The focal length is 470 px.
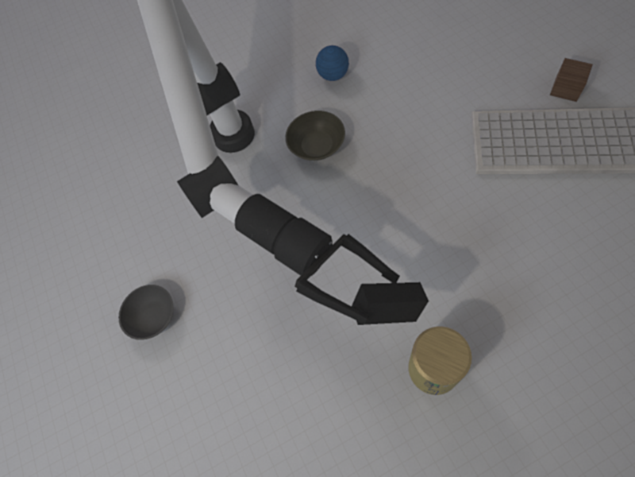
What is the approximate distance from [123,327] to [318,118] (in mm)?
505

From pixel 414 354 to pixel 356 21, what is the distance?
743 millimetres

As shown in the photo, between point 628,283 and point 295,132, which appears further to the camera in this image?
point 295,132

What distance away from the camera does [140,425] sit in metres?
0.715

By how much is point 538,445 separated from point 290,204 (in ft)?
1.734

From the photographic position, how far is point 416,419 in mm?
671

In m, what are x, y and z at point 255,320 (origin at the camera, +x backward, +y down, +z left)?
(-0.762, 0.133, 0.099)

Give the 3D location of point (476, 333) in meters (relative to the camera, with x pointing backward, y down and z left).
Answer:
(-0.711, 0.143, -0.240)

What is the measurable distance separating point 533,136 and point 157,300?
0.705 metres

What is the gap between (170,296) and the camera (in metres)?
0.767

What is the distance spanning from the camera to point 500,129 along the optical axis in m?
0.841

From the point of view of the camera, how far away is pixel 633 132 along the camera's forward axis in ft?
2.634

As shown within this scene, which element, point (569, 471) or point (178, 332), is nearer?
point (569, 471)

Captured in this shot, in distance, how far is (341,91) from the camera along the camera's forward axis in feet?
3.092

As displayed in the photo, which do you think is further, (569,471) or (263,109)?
(263,109)

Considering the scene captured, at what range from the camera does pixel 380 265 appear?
633 mm

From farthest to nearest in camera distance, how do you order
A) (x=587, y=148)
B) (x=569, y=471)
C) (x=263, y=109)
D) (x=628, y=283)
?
(x=263, y=109) > (x=587, y=148) > (x=628, y=283) > (x=569, y=471)

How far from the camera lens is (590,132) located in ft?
2.667

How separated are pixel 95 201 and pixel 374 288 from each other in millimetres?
606

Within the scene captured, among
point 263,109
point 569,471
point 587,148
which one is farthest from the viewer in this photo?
point 263,109

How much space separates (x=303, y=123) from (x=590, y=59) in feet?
1.844

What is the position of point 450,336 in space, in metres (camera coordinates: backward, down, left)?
(-0.606, 0.126, -0.171)

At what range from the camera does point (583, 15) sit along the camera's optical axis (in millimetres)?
948
